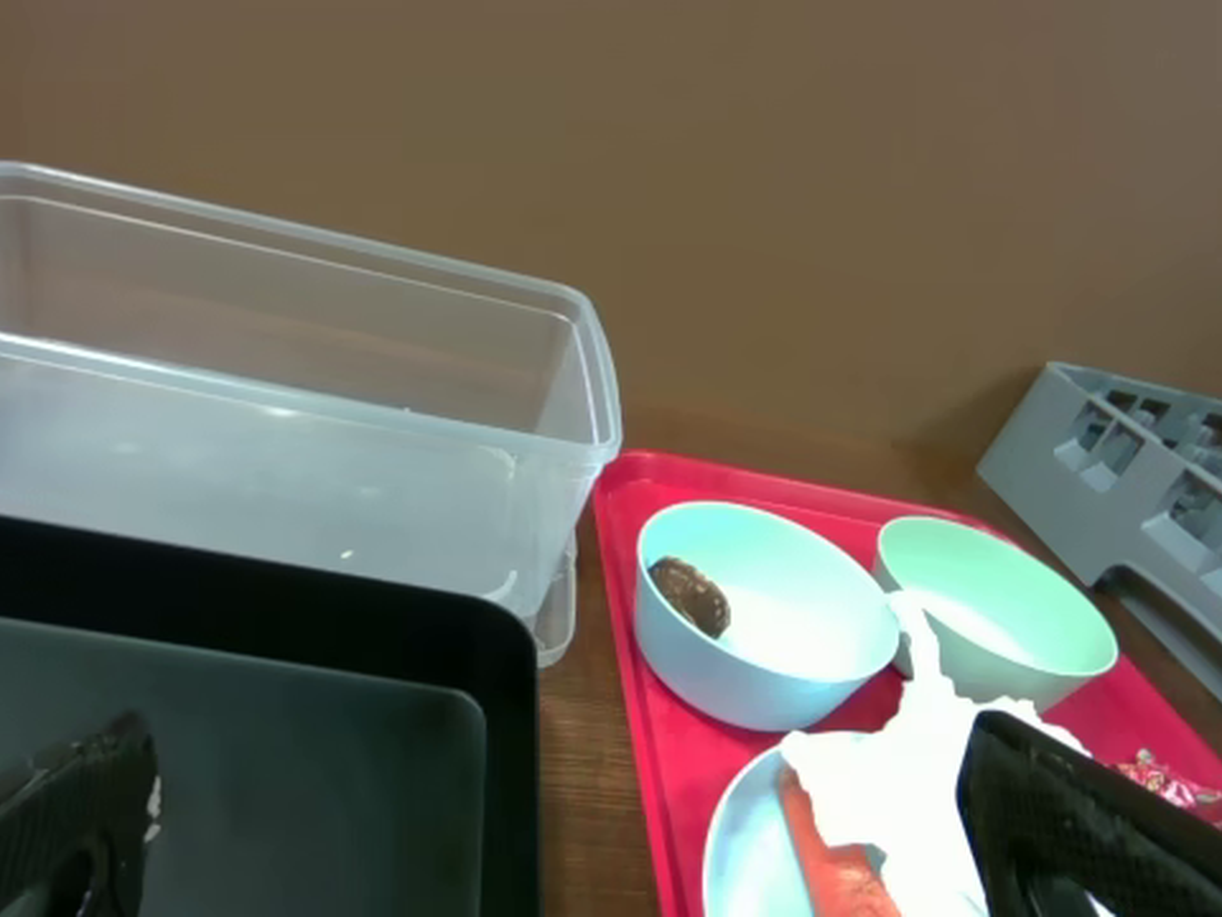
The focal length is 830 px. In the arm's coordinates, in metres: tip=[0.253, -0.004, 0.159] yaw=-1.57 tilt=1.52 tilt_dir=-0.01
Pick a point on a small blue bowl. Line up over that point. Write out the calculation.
Small blue bowl: at (810, 638)
Going straight down, the gripper lands: below the image
Offset right in the image ≈ 0.162 m
Offset up in the image ≈ 0.241 m
Image right, in the arm's axes = (cos(yaw), sin(yaw)) = (cos(-1.57), sin(-1.57)) = (0.001, -1.000)
Image up, in the arm's axes = (-sin(yaw), cos(yaw)) = (1.000, 0.001)
Move = offset right × image right + offset up × image up = 0.162 × (0.001, -1.000) + 0.241 × (1.000, 0.001) = (0.241, -0.162) m
Target = tip + move = (0.253, -0.004) + (0.241, -0.162) = (0.494, -0.166) m
Distance to move = √(0.241² + (-0.162)²) = 0.290 m
Already lined up (within 0.02 m)? 0.290 ≥ 0.02, so no
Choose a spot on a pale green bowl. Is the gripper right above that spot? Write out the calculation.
Pale green bowl: at (1027, 635)
Going straight down, the gripper lands: below the image
Offset right in the image ≈ 0.297 m
Offset up in the image ≈ 0.277 m
Image right, in the arm's axes = (cos(yaw), sin(yaw)) = (cos(-1.57), sin(-1.57)) = (0.001, -1.000)
Image up, in the arm's axes = (-sin(yaw), cos(yaw)) = (1.000, 0.001)
Move = offset right × image right + offset up × image up = 0.297 × (0.001, -1.000) + 0.277 × (1.000, 0.001) = (0.277, -0.297) m
Target = tip + move = (0.253, -0.004) + (0.277, -0.297) = (0.530, -0.301) m
Distance to move = √(0.277² + (-0.297)²) = 0.406 m
Lined up (within 0.02 m)? 0.406 ≥ 0.02, so no
